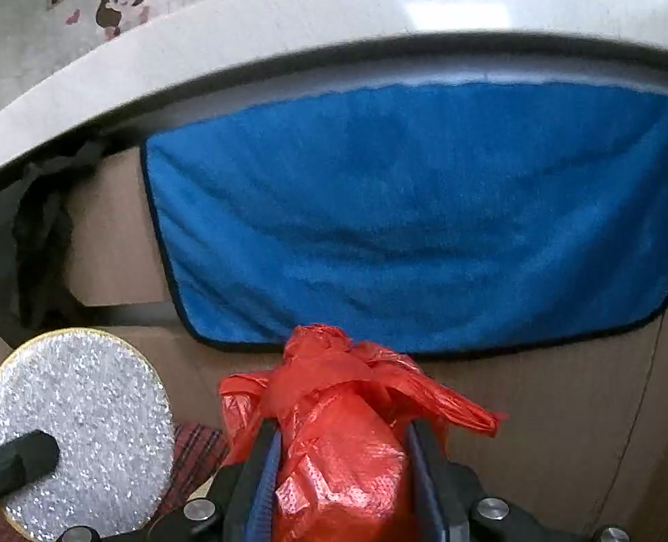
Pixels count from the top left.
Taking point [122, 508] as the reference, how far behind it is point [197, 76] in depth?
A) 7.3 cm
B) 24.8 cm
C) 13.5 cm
A) 7.3 cm
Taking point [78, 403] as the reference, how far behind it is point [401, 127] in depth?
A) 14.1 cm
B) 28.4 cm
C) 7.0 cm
C) 7.0 cm
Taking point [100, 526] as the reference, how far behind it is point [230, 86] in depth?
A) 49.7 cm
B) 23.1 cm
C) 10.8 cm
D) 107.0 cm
C) 10.8 cm
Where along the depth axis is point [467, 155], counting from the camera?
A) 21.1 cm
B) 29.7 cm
A) 21.1 cm
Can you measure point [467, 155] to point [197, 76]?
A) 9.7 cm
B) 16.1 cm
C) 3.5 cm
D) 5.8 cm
B) 16.1 cm
